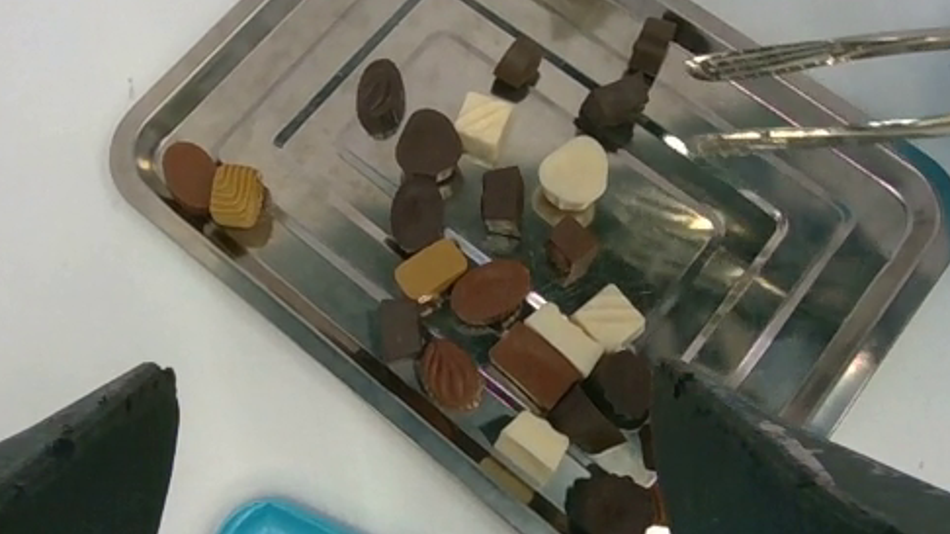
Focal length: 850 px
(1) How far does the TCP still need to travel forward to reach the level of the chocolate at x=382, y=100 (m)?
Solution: 0.24m along the approach axis.
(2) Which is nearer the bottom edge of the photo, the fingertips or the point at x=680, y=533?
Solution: The point at x=680, y=533 is closer to the bottom edge than the fingertips.
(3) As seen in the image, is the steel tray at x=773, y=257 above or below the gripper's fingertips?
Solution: In the image, the steel tray at x=773, y=257 is above the gripper's fingertips.
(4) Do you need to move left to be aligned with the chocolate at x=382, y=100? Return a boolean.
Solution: True
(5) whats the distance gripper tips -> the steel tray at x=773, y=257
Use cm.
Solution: Looks like 30cm.
